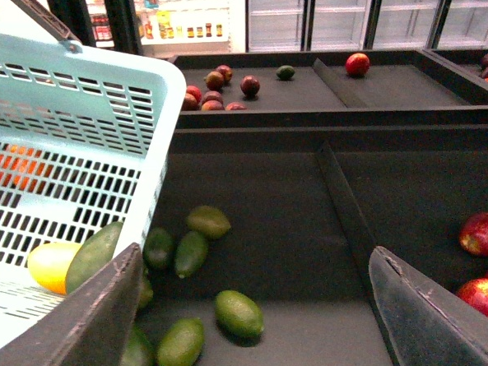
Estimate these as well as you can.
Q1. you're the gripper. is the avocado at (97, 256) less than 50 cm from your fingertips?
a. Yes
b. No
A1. a

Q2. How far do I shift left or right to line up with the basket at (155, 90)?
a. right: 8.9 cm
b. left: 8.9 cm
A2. b

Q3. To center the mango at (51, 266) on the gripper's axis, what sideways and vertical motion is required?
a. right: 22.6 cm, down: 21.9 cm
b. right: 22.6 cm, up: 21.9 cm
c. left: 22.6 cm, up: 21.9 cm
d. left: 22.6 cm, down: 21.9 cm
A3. d

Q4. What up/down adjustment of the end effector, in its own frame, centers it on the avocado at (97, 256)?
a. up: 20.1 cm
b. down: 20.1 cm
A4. b

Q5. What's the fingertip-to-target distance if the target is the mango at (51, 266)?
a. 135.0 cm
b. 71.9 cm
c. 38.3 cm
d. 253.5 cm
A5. c

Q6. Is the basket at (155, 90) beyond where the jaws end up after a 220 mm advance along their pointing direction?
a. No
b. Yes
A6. b

